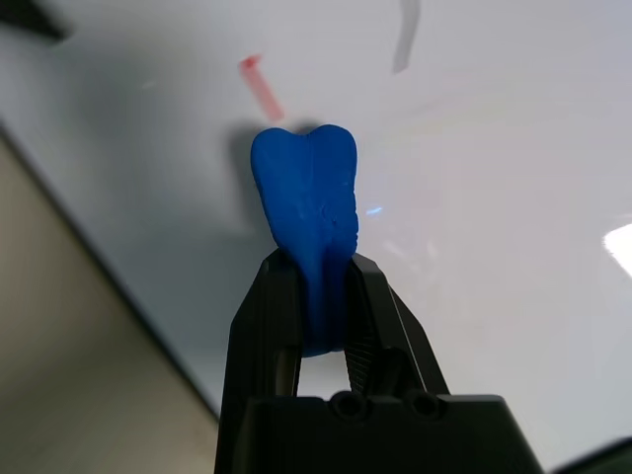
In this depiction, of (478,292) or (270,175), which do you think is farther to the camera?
(478,292)

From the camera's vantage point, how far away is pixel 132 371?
175 mm

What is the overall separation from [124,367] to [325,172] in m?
0.130

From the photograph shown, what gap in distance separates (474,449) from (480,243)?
11.9 centimetres

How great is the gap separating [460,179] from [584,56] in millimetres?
63

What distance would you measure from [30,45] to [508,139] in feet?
0.636

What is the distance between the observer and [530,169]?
0.513ft

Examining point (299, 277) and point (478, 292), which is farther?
point (478, 292)

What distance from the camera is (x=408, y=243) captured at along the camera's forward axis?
16.6 centimetres

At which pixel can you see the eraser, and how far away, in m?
[307, 202], 0.120 m

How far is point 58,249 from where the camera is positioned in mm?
166

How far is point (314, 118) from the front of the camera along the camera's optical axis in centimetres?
15.5

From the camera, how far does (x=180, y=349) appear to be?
0.591 ft

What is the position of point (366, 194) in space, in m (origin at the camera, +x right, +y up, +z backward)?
(0.023, 0.018, -0.161)

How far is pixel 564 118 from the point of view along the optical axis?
15.1 centimetres

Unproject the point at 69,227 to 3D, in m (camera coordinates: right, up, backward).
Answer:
(-0.105, 0.004, -0.168)

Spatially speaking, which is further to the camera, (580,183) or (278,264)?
(580,183)

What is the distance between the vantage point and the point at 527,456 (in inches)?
2.38
